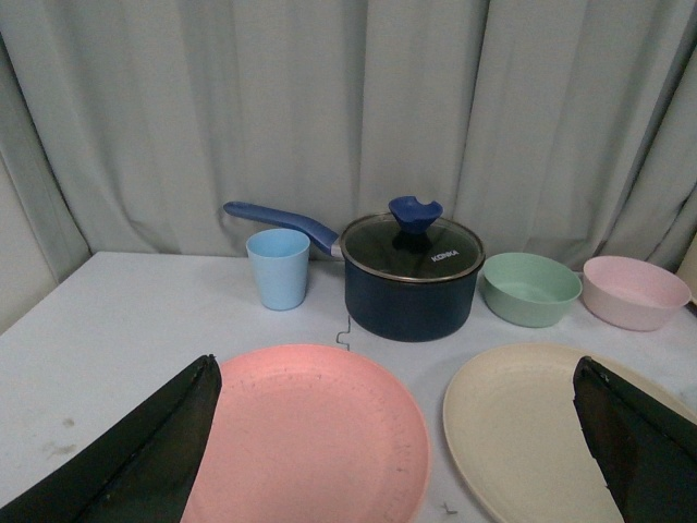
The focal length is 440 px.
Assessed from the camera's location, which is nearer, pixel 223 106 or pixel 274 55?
pixel 274 55

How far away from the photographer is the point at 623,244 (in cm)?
59.9

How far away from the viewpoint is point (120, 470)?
0.215 ft

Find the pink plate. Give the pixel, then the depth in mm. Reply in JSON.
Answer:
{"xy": [310, 437], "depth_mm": 386}

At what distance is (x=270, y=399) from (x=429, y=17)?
422mm

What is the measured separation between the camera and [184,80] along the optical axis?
0.496m

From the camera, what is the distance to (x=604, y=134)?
0.526m

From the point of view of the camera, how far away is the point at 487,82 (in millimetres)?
478

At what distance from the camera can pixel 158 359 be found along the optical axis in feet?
1.572

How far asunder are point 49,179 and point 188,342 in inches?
11.85

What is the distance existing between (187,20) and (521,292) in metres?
0.524

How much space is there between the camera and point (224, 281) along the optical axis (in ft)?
1.993

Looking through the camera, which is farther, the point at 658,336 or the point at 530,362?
the point at 658,336

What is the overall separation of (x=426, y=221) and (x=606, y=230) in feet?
0.925

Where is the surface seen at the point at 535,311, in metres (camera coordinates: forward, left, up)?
(0.513, -0.221, -0.051)

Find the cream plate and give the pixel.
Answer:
(534, 437)

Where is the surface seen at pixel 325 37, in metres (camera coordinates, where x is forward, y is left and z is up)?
(0.470, 0.025, 0.250)

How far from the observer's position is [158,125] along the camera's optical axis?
1.735ft

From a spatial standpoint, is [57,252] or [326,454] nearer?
[326,454]
